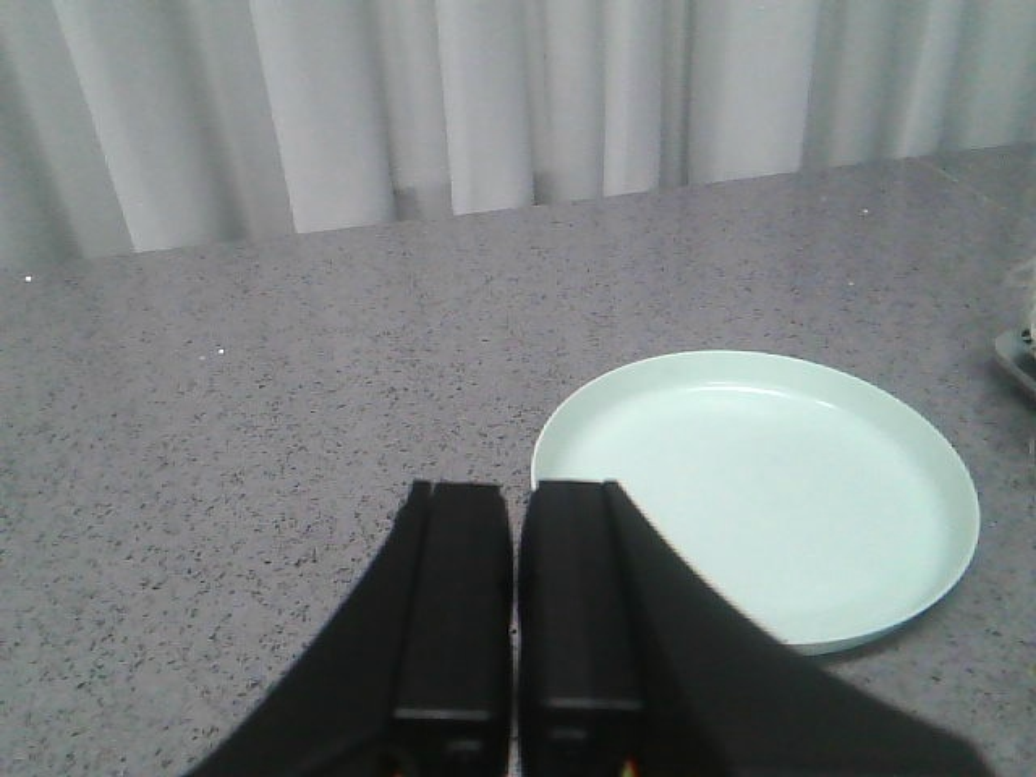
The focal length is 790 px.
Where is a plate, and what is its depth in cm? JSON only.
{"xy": [821, 505], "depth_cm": 34.6}
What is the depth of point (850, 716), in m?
0.064
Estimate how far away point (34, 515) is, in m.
0.387
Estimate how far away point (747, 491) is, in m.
0.358
